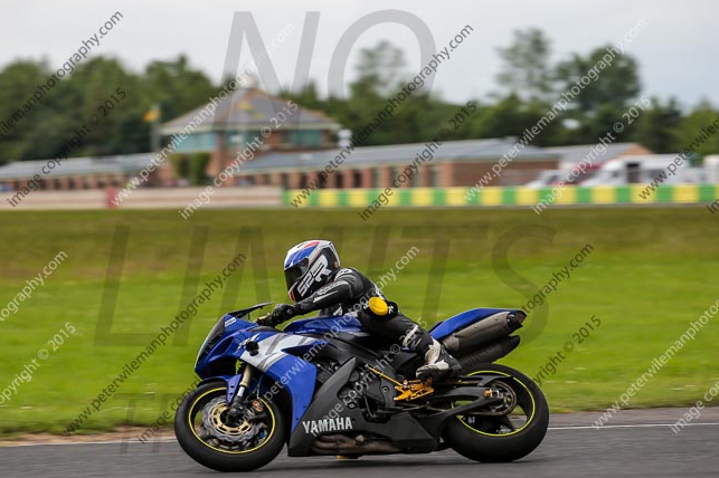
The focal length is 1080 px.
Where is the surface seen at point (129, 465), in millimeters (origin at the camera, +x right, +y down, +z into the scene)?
(-1815, 1784, 8461)

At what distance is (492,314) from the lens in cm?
853

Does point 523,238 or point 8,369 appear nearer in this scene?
point 8,369

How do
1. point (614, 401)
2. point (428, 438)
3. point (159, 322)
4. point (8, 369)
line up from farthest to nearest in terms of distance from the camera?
point (159, 322) → point (8, 369) → point (614, 401) → point (428, 438)

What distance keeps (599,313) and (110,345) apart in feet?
29.0

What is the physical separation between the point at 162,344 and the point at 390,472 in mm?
9895

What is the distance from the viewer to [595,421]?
10.6 metres

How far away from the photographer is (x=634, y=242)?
30387 mm

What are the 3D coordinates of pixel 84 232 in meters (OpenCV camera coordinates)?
(-9.09, -0.20, 35.54)

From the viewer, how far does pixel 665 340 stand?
17187 millimetres

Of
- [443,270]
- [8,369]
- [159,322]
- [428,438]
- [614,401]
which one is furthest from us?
[443,270]

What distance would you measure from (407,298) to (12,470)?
44.4 feet

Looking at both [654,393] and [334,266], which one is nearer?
[334,266]

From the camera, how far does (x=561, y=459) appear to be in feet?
27.1

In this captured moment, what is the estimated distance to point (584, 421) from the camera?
10615 millimetres

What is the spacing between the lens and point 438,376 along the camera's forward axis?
811cm

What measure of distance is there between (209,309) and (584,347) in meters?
7.49

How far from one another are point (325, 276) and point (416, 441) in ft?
4.72

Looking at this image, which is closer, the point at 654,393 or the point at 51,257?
the point at 654,393

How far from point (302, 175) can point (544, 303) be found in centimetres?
5999

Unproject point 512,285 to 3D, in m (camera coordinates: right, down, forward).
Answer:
(3.34, 1.01, 23.73)

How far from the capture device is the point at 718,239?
101 ft

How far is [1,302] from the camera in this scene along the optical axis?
22731 mm
